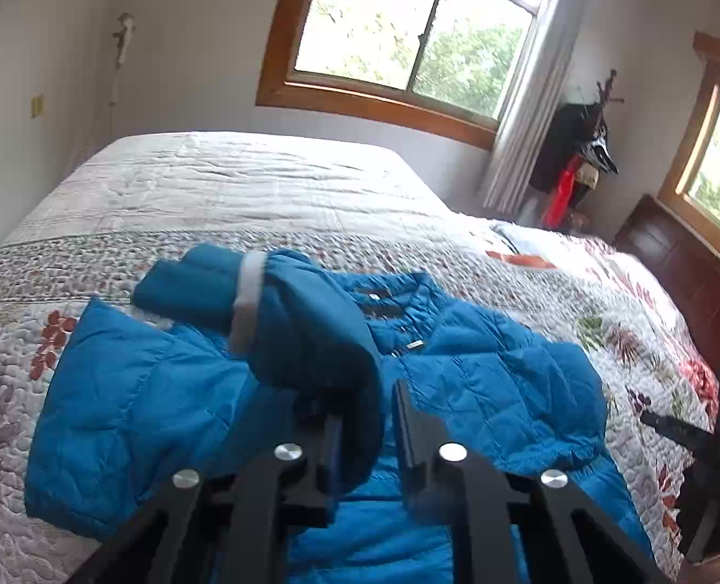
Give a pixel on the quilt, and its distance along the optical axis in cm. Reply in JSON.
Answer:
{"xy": [260, 209], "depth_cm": 55.3}

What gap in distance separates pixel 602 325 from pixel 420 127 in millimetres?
1614

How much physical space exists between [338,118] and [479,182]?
102.3cm

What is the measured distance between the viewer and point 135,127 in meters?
1.287

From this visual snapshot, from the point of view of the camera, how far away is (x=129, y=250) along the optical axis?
0.393 metres

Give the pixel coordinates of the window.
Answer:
(411, 26)

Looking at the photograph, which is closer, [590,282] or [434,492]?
[434,492]

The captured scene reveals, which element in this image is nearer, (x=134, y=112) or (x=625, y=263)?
(x=134, y=112)

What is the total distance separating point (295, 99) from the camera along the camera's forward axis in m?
1.528

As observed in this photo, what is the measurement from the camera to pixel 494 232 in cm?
153.1

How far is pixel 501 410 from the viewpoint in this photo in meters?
0.289

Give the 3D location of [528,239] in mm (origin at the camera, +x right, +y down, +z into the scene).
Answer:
(821, -267, 1473)

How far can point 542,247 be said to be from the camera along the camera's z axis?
56.82 inches

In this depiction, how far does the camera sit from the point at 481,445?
0.257 m

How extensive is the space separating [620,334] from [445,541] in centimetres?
57.7

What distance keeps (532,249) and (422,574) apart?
60.24 inches

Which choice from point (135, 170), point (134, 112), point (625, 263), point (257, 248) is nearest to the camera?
point (257, 248)

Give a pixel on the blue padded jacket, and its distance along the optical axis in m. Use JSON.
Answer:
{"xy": [476, 382], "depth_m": 0.309}

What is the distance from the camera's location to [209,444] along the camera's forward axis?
0.195 metres

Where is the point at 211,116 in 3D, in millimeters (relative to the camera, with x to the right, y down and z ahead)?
(-772, -920, 1438)
